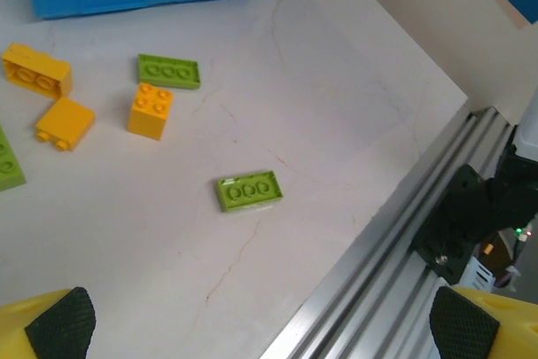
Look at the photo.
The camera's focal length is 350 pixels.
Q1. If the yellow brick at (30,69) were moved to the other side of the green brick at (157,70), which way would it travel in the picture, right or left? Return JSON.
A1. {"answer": "right"}

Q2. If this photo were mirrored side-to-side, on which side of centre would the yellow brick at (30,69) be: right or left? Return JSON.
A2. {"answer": "right"}

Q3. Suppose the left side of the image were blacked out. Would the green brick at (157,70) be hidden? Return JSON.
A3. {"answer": "yes"}

